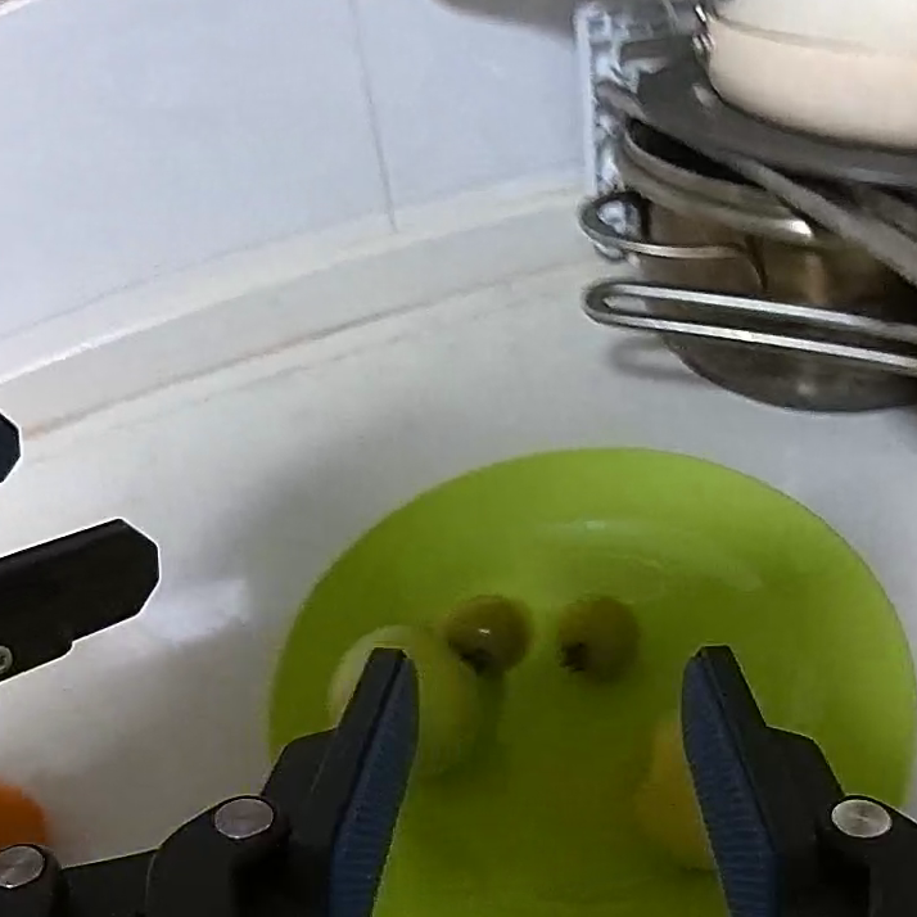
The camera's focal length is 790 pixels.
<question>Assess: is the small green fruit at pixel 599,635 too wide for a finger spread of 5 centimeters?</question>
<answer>no</answer>
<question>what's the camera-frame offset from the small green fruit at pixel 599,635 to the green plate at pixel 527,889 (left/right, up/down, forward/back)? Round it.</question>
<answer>left 2 centimeters, then down 7 centimeters, then back 5 centimeters</answer>
